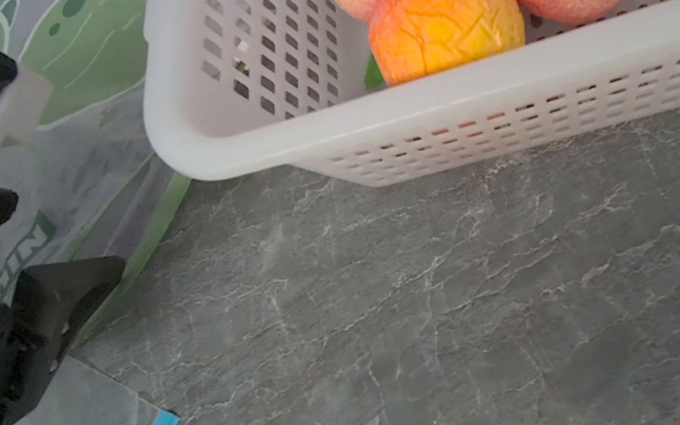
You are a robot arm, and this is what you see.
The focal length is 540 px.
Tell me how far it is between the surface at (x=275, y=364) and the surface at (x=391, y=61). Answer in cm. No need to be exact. 14 centimeters.
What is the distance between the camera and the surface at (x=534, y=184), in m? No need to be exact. 0.24 meters.
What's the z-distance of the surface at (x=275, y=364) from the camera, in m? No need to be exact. 0.27 meters.
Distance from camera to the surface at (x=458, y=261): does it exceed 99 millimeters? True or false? True.
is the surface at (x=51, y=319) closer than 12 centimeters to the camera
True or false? False.
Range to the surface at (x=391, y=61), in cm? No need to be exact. 22 centimeters.
